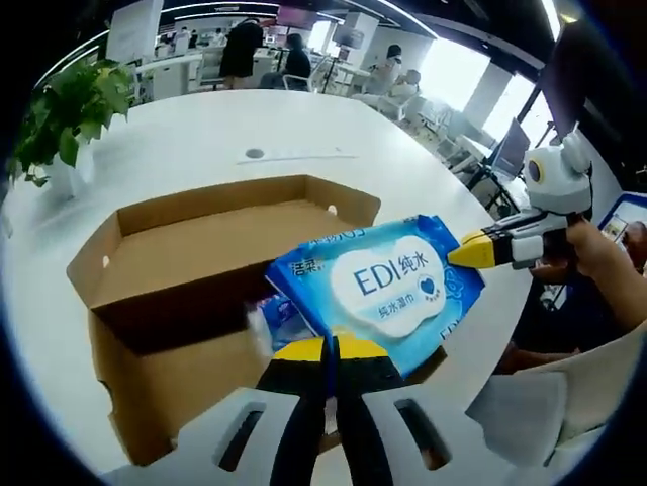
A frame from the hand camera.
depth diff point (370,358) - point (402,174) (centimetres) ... -45.1
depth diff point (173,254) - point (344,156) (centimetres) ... -33.1
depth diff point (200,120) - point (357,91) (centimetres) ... -268.1
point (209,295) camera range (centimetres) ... 15.8
